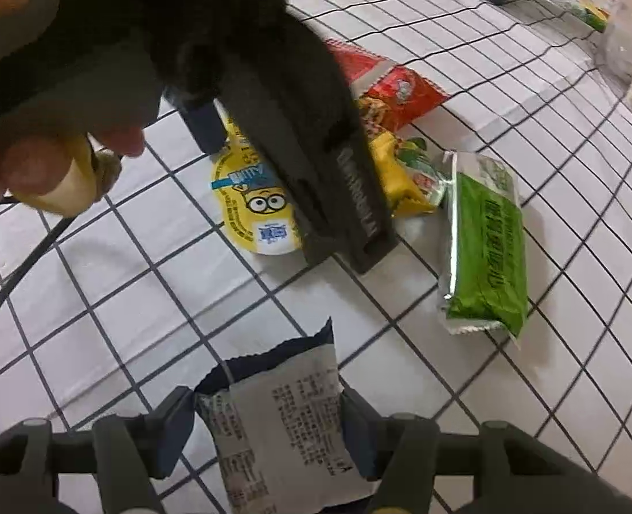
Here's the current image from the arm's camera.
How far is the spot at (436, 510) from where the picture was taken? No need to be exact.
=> Approx. 6in
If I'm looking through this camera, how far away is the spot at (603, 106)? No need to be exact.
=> Approx. 14in
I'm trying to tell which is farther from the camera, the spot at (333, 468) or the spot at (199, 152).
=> The spot at (199, 152)
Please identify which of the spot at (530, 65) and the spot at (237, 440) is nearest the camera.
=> The spot at (237, 440)
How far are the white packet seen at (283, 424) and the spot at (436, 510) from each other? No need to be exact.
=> Approx. 4in
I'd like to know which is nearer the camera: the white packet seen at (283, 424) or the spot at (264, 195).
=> The white packet seen at (283, 424)
